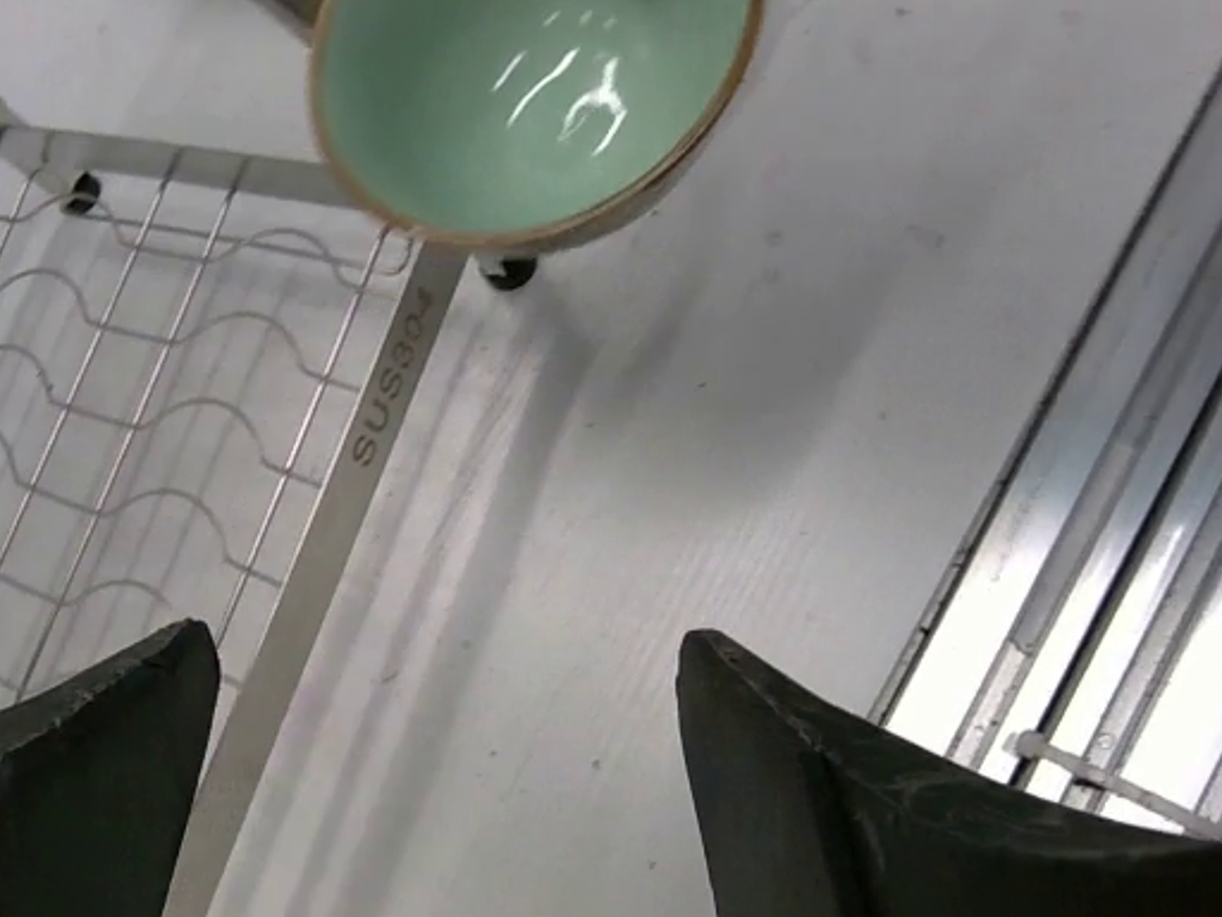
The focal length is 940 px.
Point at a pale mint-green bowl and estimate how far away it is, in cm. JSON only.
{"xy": [502, 99], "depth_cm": 27.8}
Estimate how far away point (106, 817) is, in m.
0.109
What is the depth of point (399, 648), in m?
0.365
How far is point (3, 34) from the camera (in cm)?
55.8
